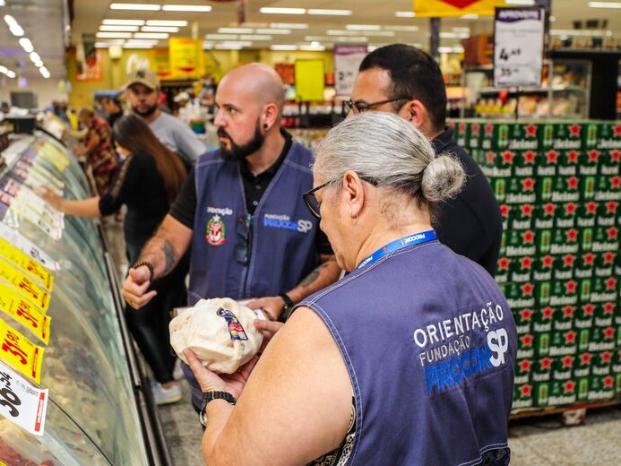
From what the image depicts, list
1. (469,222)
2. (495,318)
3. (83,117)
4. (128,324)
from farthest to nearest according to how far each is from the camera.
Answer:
(83,117) > (128,324) > (469,222) > (495,318)

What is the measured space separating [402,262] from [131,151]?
331 cm

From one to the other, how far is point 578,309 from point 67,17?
18.1ft

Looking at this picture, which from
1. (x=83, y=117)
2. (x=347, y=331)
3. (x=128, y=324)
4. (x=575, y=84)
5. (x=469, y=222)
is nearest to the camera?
(x=347, y=331)

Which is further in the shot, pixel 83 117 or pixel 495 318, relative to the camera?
pixel 83 117

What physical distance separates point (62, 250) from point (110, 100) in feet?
23.5

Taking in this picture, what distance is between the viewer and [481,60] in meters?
10.2

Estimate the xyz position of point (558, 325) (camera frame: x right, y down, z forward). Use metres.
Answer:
(1.40, 0.52, 4.03)

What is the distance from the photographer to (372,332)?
120 centimetres

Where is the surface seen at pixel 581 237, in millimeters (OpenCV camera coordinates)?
(1497, 27, 3969)

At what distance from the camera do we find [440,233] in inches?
81.7

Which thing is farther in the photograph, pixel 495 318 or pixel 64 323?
pixel 64 323

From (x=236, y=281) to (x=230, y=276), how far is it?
0.03 metres

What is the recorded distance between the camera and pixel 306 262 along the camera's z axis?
257 cm

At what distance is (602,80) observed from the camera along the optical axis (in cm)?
586

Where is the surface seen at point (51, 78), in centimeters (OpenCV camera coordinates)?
(-1118, -667, 3065)

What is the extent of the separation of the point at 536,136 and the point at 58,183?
9.38ft

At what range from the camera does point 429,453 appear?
126cm

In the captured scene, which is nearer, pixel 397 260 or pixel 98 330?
pixel 397 260

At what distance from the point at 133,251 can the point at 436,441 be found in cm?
362

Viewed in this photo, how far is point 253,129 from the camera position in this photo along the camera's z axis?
2568 mm

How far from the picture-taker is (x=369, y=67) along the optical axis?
234 cm

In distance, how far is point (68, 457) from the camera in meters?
1.54
